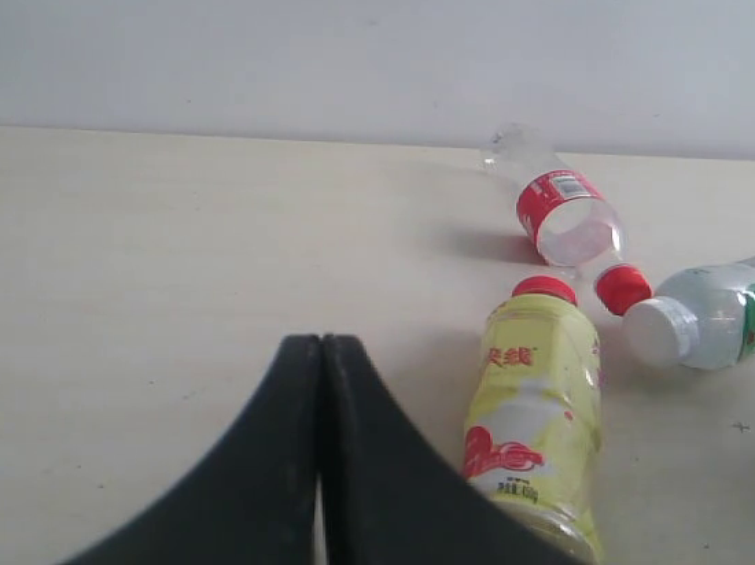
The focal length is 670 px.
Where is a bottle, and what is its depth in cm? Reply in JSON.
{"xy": [534, 410], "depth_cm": 31.1}
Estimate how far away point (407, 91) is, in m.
0.690
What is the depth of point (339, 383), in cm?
9.6
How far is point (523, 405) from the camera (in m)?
0.315
